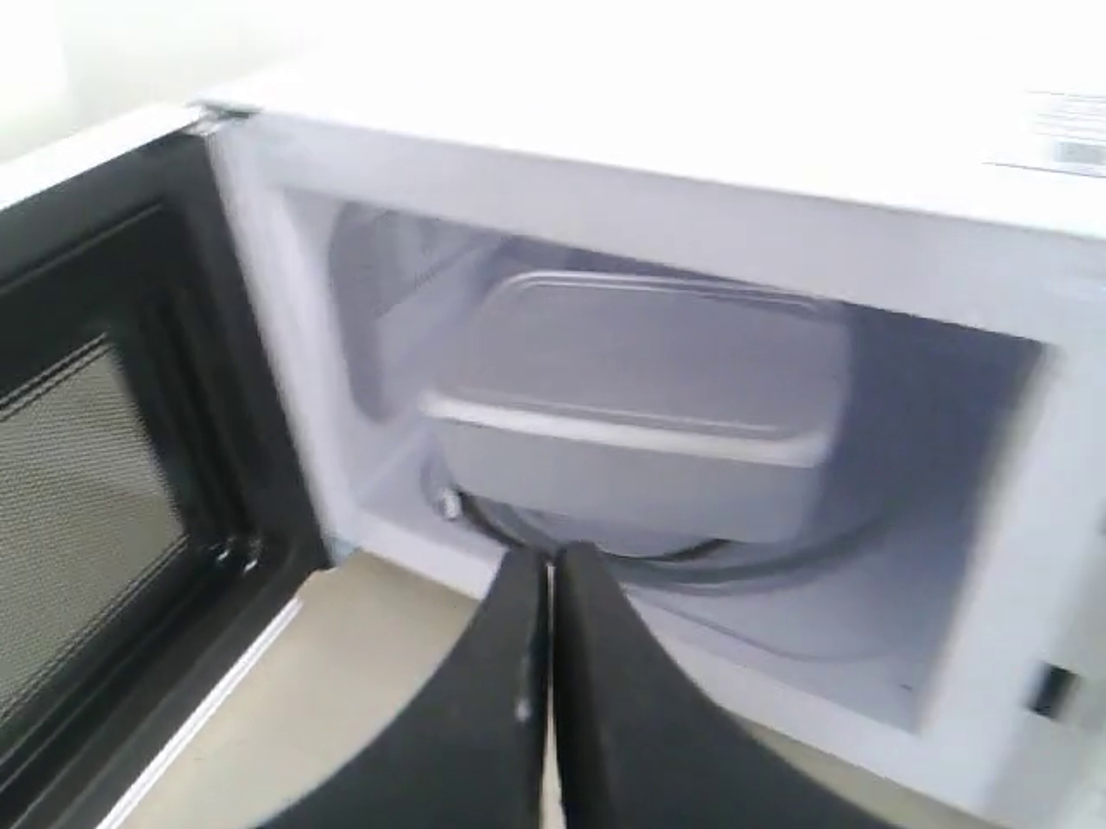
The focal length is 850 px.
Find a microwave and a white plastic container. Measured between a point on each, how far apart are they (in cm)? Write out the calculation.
Microwave: pixel (254, 266), depth ≈ 34.9 cm
White plastic container: pixel (674, 405), depth ≈ 39.1 cm
Gap in the image plane ≈ 18.7 cm
Depth gap = 39.1 - 34.9 = 4.2 cm
Distance = sqrt(gap in the image plane^2 + depth gap^2) = sqrt(18.7^2 + 4.2^2) = 19.2 cm
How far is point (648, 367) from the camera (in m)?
0.42
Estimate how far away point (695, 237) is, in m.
0.24
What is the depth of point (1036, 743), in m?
0.25
